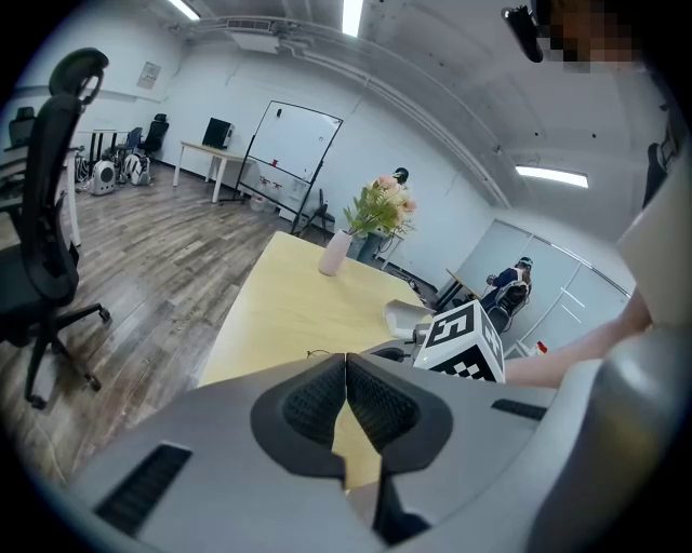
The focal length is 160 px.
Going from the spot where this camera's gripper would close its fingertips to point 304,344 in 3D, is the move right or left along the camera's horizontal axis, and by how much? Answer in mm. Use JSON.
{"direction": "left", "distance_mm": 73}

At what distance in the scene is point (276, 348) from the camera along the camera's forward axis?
21.5 cm

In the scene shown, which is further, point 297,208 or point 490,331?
point 297,208

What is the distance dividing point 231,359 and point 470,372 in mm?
257

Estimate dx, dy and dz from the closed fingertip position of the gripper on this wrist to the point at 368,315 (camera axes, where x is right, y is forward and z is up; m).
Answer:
(0.048, 0.278, -0.049)

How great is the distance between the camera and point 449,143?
221.0 cm

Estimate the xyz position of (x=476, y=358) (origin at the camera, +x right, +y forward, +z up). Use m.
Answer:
(0.108, 0.105, -0.069)

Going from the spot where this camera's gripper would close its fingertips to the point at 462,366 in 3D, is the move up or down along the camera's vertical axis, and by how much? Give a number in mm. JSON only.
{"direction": "down", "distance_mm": 24}

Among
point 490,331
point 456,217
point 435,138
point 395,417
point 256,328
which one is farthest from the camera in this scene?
point 456,217

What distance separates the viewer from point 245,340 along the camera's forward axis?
199mm

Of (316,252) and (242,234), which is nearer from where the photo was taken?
(316,252)

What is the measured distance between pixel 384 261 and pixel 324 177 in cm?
206.6

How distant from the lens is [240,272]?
51.41 inches

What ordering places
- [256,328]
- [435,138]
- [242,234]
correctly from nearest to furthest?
1. [256,328]
2. [242,234]
3. [435,138]

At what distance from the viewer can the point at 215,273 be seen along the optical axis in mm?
1141

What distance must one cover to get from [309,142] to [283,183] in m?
1.126

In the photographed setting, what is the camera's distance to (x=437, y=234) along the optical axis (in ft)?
10.976

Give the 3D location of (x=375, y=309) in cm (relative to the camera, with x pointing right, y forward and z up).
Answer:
(8.1, 42.7, -9.5)

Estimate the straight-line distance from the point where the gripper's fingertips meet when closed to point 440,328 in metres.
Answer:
0.104

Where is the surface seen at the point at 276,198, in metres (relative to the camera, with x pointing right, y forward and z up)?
(-1.271, 2.742, 1.401)

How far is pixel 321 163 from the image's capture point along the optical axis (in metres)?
1.853

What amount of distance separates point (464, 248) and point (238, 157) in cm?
495.3

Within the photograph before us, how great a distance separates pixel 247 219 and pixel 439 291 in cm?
442.4

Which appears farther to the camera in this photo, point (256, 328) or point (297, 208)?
point (297, 208)

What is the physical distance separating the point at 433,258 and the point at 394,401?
408.7 cm

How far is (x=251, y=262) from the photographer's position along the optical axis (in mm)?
1482

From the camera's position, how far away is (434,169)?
276.5cm
